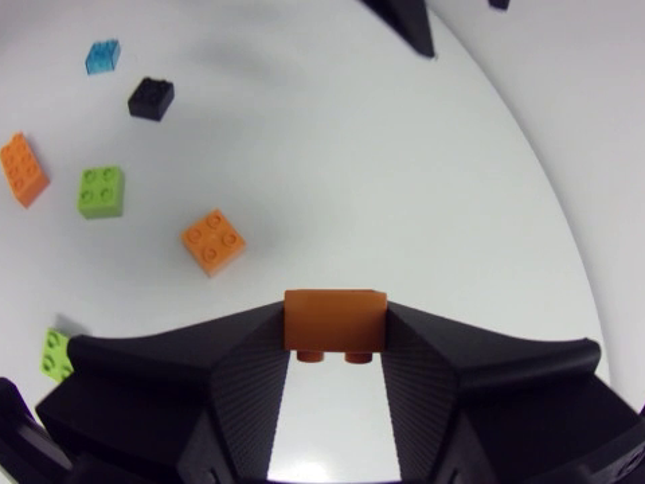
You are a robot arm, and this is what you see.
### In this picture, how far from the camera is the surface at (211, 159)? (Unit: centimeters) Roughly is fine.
That's 22 centimeters.

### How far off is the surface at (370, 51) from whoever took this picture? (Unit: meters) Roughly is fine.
Looks like 0.34 meters.

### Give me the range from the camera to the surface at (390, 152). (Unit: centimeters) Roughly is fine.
Its depth is about 29 centimeters.

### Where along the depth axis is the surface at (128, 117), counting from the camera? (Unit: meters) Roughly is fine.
Its depth is about 0.21 meters.

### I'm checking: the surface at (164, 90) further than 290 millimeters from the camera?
no

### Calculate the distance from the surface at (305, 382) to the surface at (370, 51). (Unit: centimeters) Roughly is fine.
About 38 centimeters apart.

